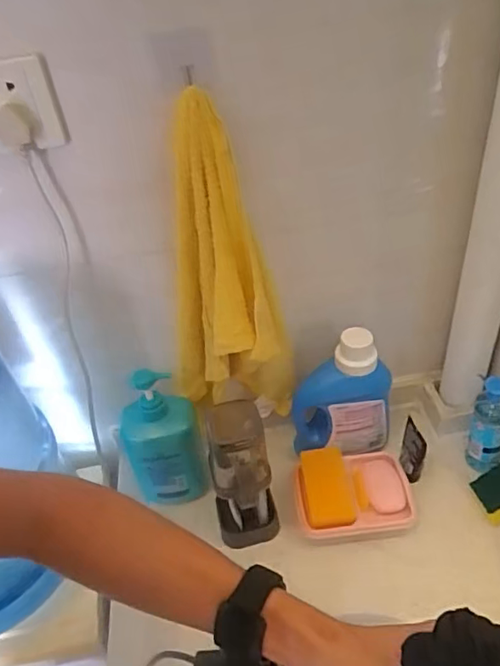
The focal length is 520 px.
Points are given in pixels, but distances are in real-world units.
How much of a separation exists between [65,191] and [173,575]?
1.370ft

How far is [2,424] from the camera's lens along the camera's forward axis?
0.607 meters

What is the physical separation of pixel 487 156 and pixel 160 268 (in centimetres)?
41.1

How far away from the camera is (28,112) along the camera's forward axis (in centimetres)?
51.8

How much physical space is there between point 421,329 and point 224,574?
55.5 cm

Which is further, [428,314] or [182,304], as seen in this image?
[428,314]

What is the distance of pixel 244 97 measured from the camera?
0.538 m

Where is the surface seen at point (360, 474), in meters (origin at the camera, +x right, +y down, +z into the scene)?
(0.161, 0.205, 0.755)

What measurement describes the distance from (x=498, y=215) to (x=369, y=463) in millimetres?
381

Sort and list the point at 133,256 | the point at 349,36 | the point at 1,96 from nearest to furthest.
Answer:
the point at 349,36, the point at 1,96, the point at 133,256

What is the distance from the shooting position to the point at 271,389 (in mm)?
770

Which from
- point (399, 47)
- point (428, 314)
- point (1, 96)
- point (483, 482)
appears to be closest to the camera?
point (399, 47)

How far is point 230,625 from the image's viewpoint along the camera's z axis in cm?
35.3

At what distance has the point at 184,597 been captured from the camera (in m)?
0.375

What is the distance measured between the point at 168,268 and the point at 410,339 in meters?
0.408

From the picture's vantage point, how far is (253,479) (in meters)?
0.629

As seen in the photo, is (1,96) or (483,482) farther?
(483,482)

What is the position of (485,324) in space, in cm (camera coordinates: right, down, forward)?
(34.5, -1.3, 76.6)

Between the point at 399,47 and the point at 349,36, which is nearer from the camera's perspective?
the point at 349,36

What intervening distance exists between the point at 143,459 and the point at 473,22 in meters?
0.630

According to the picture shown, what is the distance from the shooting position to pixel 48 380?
2.441 ft

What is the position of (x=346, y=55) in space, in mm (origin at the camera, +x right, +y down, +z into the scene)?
(80, -231, 434)

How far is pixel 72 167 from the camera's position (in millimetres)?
565
